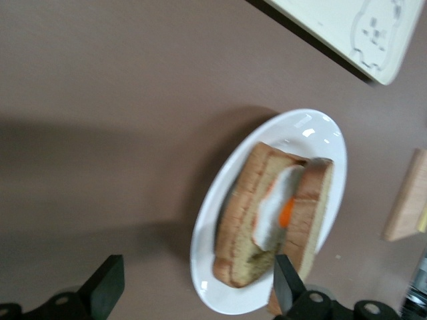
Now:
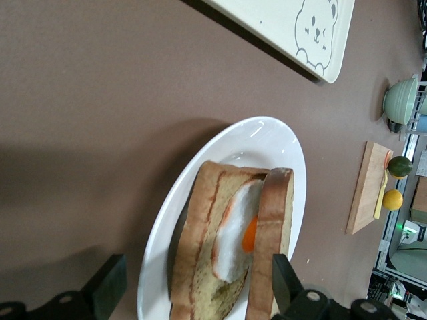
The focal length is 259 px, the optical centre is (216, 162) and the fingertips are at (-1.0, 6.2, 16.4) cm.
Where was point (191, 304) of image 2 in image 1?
[231, 258]
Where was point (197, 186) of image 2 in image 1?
[248, 161]
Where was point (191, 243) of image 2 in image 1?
[237, 207]
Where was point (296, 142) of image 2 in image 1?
[340, 136]
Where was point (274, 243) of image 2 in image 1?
[308, 218]
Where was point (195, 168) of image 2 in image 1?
[248, 146]
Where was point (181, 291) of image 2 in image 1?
[224, 245]
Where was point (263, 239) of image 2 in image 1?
[299, 214]
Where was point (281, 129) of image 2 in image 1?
[326, 123]
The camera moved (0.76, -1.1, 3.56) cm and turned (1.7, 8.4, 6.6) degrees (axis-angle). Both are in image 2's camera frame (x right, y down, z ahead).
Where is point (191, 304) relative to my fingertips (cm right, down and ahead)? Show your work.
Same point in image 1: (231, 258)
Lens distortion: small
Corrected for the turn = (231, 258) rotated by (-1.7, -8.4, -6.6) degrees = (205, 267)
Shift in y = 267 − 304 = -37 px
Pixels from centre = 267 − 162 = 105 px
Depth = (focal length × move down − pixels from centre × move ahead) / shift = (259 × (-1.1) − 105 × 3.56) / (-37) = (-284.9 − 373.8) / (-37) = -658.7 / (-37) = 17.8 cm
Right of the camera = (x − centre x) × depth / focal length = (191 − 216) × 17.8 / 259 = -1.7 cm
Down from the camera = (y − centre y) × depth / focal length = (304 − 162) × 17.8 / 259 = 9.8 cm
Offset = (right, down, depth) − fingertips = (-1.7, 9.8, 17.8) − (-1.0, 6.2, 16.4) = (-0.7, 3.6, 1.4) cm
Would closing now pinch that exact spot? no
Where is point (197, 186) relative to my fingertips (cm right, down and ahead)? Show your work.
Same point in image 1: (248, 161)
Lens distortion: small
Corrected for the turn = (248, 161) rotated by (-1.7, -8.4, -6.6) degrees = (210, 167)
Shift in y = 167 − 186 = -19 px
Pixels from centre = 167 − 162 = 5 px
Depth = (focal length × move down − pixels from centre × move ahead) / shift = (259 × (-1.1) − 5 × 3.56) / (-19) = (-284.9 − 17.8) / (-19) = -302.7 / (-19) = 15.9 cm
Right of the camera = (x − centre x) × depth / focal length = (197 − 216) × 15.9 / 259 = -1.2 cm
Down from the camera = (y − centre y) × depth / focal length = (186 − 162) × 15.9 / 259 = 1.5 cm
Offset = (right, down, depth) − fingertips = (-1.2, 1.5, 15.9) − (-1.0, 6.2, 16.4) = (-0.2, -4.7, -0.5) cm
Would closing now pinch that exact spot? no
